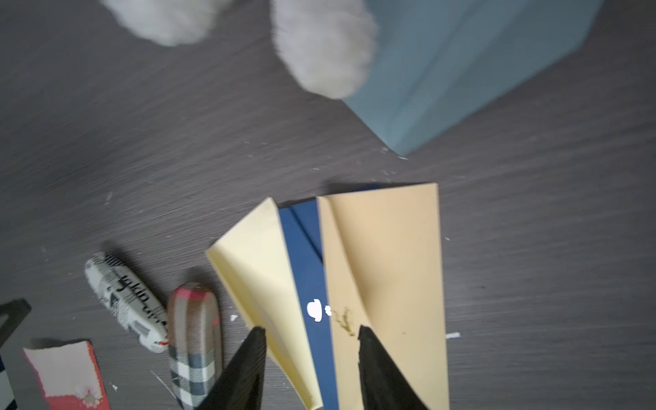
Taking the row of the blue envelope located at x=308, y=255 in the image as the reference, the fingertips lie below it.
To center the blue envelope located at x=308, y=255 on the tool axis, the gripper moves 10 millimeters to the left and 65 millimeters down.
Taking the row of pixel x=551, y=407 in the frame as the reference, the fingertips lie above it.
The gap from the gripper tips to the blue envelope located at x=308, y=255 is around 151 millimeters.
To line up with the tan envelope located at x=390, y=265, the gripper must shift right.
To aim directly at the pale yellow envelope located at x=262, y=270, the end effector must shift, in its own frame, down.
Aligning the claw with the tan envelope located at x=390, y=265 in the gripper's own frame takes 72 millimeters to the right and 62 millimeters down.
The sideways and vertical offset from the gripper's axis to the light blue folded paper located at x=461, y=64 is 122 millimeters to the right and 102 millimeters up.
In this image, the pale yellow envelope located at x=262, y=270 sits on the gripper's left.
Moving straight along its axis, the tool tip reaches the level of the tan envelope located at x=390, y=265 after 116 millimeters.
